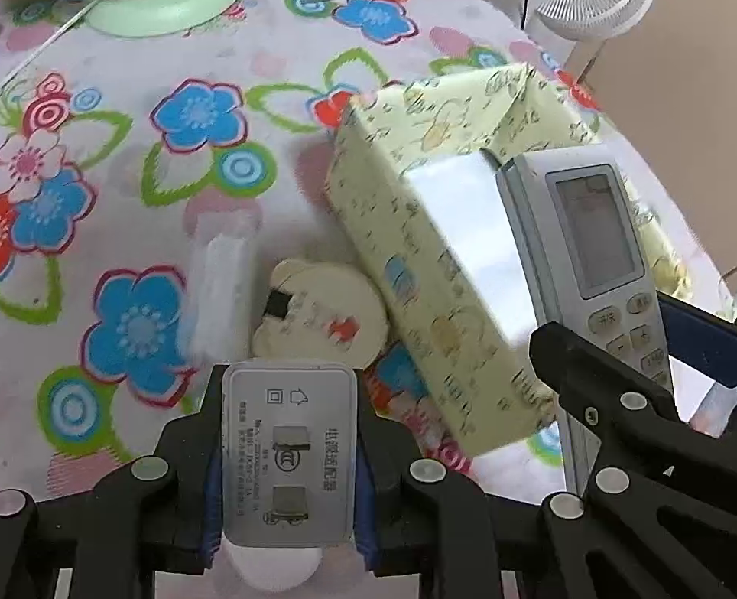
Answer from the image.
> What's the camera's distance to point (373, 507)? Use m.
0.076
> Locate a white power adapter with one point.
(286, 451)
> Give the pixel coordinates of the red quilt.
Can't see any red quilt
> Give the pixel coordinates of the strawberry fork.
Not in view
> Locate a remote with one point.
(584, 252)
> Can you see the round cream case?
Yes
